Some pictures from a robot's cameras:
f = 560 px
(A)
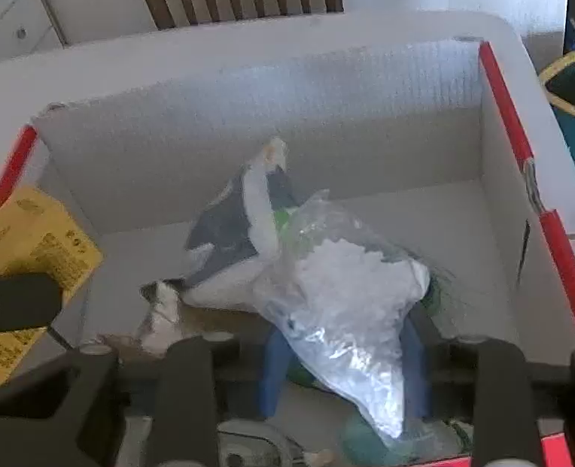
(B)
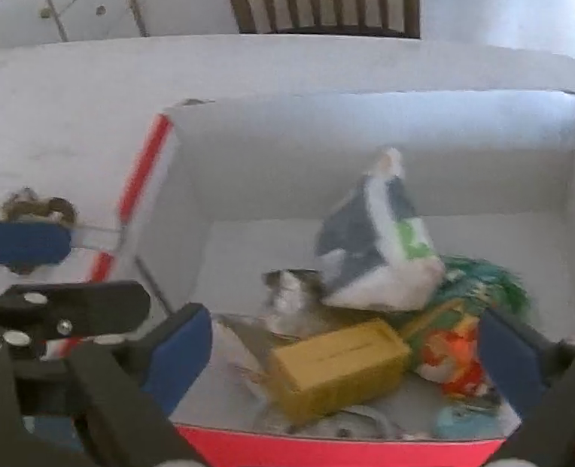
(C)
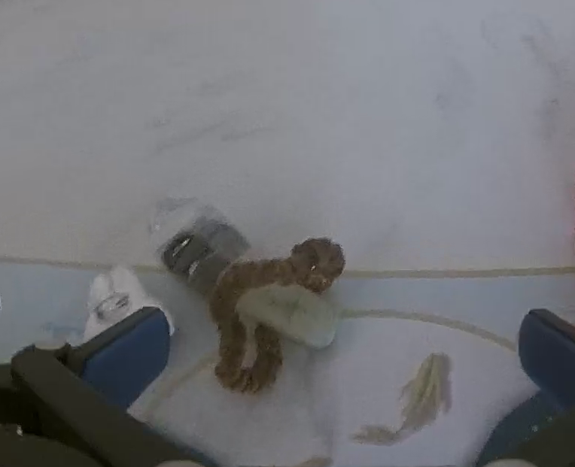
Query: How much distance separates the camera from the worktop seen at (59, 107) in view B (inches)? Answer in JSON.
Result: {"value_in": 24.1}
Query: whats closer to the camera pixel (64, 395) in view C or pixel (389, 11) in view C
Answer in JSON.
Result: {"value": "pixel (64, 395) in view C"}
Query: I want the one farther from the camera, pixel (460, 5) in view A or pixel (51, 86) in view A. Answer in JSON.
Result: {"value": "pixel (460, 5) in view A"}
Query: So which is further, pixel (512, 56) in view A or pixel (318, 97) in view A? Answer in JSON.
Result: {"value": "pixel (512, 56) in view A"}
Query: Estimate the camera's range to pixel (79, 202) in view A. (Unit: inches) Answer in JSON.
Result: {"value_in": 14.6}
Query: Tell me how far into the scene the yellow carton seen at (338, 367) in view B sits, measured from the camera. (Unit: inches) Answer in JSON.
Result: {"value_in": 11.1}
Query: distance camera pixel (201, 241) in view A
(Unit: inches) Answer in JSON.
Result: {"value_in": 12.3}
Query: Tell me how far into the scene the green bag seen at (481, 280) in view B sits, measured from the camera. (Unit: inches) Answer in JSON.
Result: {"value_in": 12.2}
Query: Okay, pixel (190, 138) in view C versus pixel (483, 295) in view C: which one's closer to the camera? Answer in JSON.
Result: {"value": "pixel (483, 295) in view C"}
